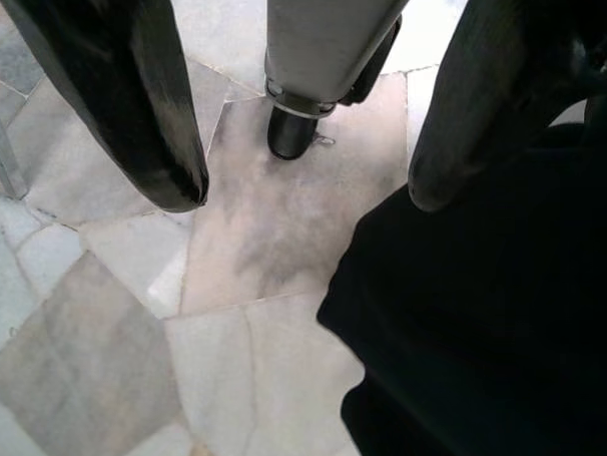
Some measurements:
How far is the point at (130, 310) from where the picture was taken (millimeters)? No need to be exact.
Seen from the camera, the point at (130, 310) lies at a depth of 632 millimetres.

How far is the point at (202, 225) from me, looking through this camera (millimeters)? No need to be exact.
The z-distance from the camera to the point at (202, 225) is 635 millimetres.

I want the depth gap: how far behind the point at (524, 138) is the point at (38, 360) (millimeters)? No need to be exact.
Subtracting the depth of the point at (524, 138) from that of the point at (38, 360) gives 557 millimetres.

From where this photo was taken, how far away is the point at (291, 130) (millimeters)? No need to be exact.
Along the camera's viewing axis, the point at (291, 130) is 570 millimetres out.

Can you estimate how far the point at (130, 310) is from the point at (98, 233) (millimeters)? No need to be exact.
A string stretched from the point at (98, 233) to the point at (130, 310) would measure 132 millimetres.

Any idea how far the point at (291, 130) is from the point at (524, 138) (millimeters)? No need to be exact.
The 3D distance between the point at (291, 130) and the point at (524, 138) comes to 520 millimetres.

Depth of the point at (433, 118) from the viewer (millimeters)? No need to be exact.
The photo places the point at (433, 118) at a depth of 93 millimetres.

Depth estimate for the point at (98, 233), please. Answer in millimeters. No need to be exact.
The distance from the camera to the point at (98, 233) comes out to 624 millimetres.

